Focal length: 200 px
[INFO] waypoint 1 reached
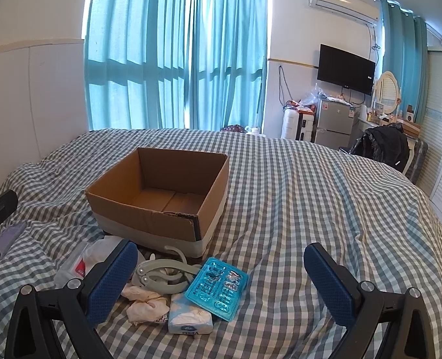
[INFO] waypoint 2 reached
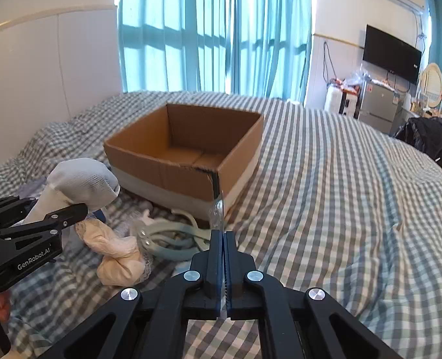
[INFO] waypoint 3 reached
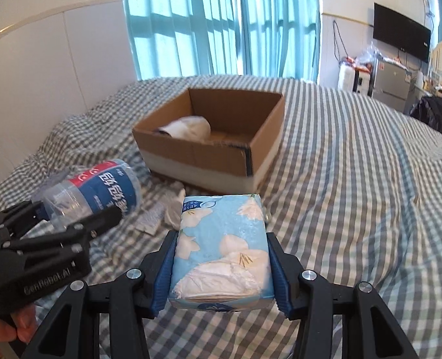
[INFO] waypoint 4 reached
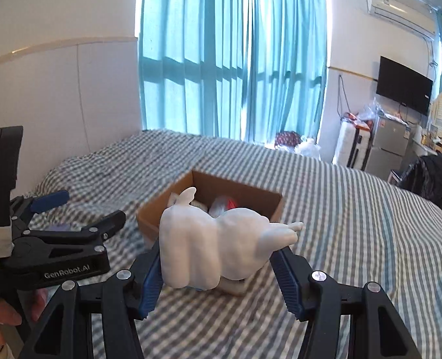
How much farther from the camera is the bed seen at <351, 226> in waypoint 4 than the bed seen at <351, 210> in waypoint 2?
0.128 m.
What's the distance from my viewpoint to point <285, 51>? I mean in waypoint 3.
Roughly 1.911 m.
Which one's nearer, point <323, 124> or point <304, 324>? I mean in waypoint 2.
Point <304, 324>.
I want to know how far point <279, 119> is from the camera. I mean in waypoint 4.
Roughly 2.334 m.
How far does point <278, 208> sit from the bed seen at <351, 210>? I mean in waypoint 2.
Roughly 0.128 m.
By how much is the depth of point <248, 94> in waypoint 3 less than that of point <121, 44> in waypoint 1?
0.607 m.
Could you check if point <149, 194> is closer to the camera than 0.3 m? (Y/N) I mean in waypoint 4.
N.
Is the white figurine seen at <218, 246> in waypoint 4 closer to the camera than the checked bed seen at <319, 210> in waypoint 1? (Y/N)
Y.
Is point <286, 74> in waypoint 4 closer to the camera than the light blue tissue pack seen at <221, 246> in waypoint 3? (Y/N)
N.
